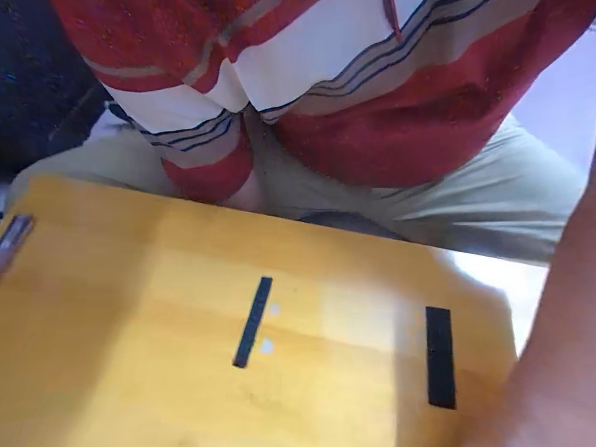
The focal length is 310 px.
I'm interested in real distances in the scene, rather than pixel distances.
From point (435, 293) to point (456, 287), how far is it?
0.059 ft

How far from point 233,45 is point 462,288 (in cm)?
25.1

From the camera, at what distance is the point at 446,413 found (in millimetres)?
216

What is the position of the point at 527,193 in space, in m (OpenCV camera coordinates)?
(0.259, -0.034, 0.353)

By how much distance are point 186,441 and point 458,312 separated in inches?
8.92

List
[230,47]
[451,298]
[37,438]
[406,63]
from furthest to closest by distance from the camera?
1. [37,438]
2. [451,298]
3. [406,63]
4. [230,47]

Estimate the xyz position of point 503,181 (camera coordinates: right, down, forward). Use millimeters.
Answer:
(246, -50, 374)

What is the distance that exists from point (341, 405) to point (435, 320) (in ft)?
0.321

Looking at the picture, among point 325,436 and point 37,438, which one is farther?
point 37,438

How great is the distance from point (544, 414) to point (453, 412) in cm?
8.2

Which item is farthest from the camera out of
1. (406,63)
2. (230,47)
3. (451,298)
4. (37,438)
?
(37,438)

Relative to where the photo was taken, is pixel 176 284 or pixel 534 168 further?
pixel 534 168

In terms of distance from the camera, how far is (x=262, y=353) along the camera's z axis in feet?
0.779

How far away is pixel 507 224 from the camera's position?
370 millimetres

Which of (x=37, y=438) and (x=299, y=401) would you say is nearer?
(x=299, y=401)

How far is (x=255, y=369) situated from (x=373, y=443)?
93mm

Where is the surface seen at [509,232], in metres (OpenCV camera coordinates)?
(0.249, 0.010, 0.367)

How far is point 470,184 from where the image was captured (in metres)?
0.404

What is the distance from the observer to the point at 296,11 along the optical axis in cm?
18.7

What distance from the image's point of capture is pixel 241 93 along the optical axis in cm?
25.1

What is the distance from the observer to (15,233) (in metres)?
0.284

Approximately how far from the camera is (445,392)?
0.224 meters

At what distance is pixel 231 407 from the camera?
8.94 inches
